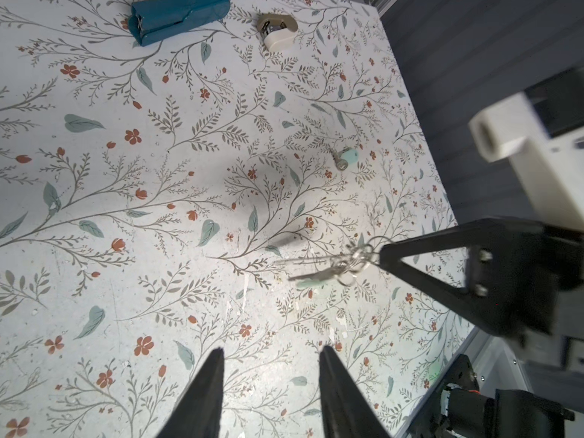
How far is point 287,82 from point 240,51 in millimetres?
84

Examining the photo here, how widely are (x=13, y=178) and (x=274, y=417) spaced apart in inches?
13.46

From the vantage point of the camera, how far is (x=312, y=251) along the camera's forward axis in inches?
14.54

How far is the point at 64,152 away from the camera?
0.731ft

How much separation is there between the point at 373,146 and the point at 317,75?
0.530 ft

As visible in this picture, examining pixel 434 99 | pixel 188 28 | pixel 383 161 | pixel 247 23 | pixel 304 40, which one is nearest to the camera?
pixel 188 28

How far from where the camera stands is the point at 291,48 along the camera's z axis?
429 millimetres

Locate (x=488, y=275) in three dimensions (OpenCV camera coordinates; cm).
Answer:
(12.3, 3.3, 17.2)

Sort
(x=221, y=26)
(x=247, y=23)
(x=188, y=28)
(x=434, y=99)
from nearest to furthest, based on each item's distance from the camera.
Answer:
(x=188, y=28), (x=221, y=26), (x=247, y=23), (x=434, y=99)

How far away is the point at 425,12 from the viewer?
0.604 m

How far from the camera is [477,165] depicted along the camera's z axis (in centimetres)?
60.8

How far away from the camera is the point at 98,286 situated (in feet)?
0.719

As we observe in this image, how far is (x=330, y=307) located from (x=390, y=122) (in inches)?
15.32

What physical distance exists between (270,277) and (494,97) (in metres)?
0.583

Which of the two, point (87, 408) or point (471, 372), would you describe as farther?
point (471, 372)

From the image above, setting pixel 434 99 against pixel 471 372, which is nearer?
pixel 471 372

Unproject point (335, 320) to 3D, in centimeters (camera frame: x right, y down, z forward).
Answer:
(5.9, 13.4, 36.7)

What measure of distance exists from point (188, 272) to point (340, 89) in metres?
0.405

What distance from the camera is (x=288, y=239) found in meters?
0.349

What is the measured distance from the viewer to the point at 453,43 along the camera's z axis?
0.580 meters

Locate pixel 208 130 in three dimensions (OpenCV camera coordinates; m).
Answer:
(-0.107, -0.105, 0.313)

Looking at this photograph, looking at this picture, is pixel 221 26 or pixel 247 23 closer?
pixel 221 26

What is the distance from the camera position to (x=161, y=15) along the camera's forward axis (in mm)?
274
